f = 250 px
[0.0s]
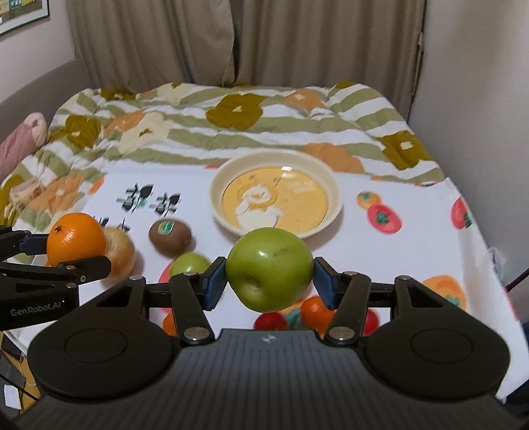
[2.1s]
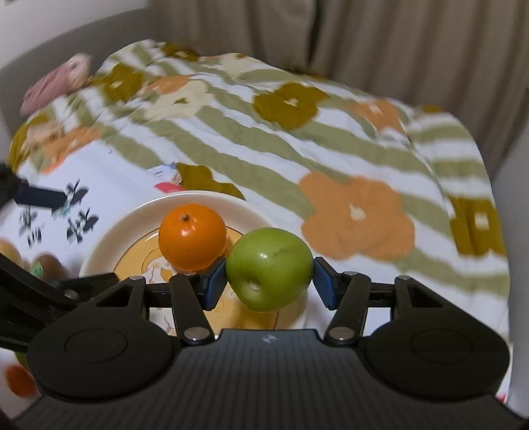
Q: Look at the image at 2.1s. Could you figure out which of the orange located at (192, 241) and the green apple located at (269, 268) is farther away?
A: The orange.
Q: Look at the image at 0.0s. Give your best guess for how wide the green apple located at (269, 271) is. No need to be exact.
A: Approximately 5 centimeters.
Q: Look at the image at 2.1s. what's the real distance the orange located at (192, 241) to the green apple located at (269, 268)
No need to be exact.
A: Approximately 10 centimeters.
